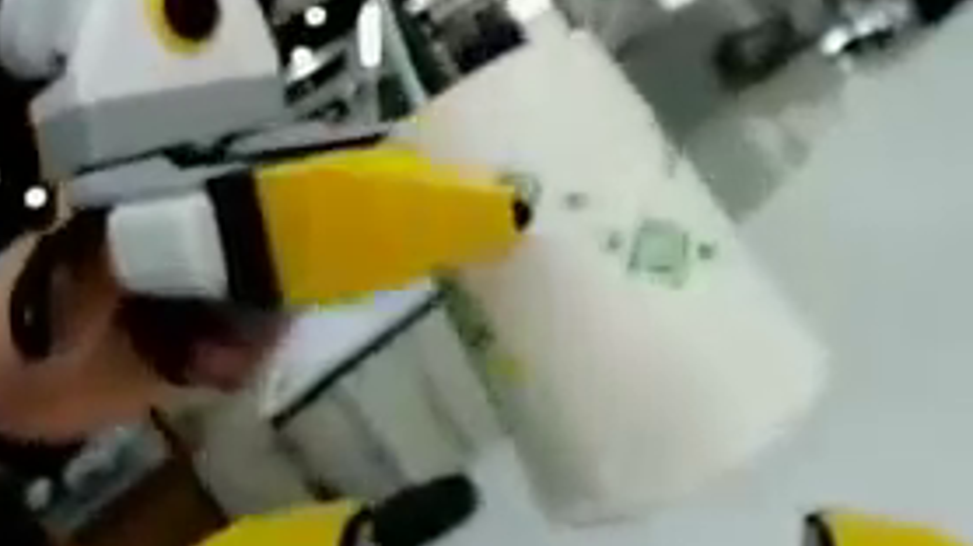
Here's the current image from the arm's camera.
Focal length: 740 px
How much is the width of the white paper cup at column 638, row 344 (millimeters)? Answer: 54
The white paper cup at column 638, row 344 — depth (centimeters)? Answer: 12.9
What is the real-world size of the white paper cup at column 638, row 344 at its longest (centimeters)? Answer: 8.8
